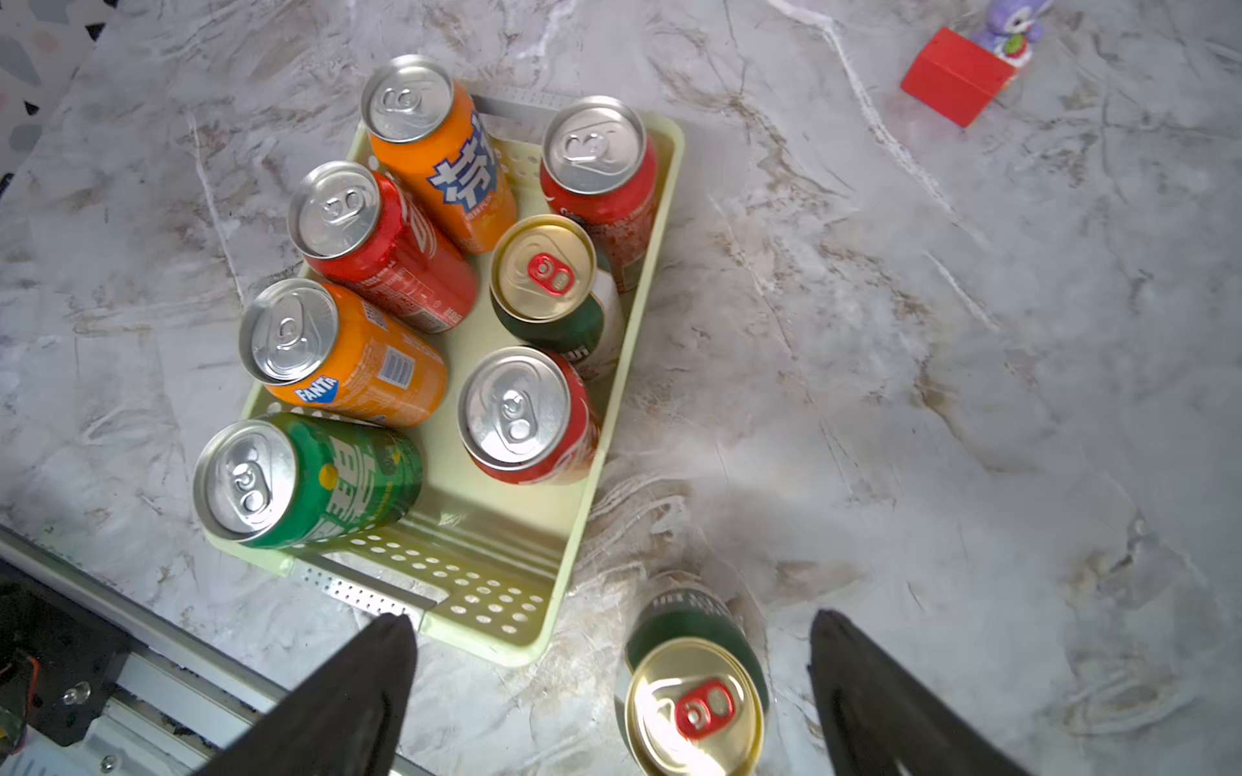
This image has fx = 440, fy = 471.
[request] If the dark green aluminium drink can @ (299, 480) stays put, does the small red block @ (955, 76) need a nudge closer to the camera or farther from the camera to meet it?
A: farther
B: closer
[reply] B
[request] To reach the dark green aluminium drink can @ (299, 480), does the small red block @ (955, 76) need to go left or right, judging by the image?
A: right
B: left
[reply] B
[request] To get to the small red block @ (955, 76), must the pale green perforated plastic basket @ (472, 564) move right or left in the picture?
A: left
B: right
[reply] B
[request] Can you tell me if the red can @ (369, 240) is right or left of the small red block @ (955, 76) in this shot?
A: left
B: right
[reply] A
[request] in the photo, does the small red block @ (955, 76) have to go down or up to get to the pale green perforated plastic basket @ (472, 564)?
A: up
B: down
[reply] B
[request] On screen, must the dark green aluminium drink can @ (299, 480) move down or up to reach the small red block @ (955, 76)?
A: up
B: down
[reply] A
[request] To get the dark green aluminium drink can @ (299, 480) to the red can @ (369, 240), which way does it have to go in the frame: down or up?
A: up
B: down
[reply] A
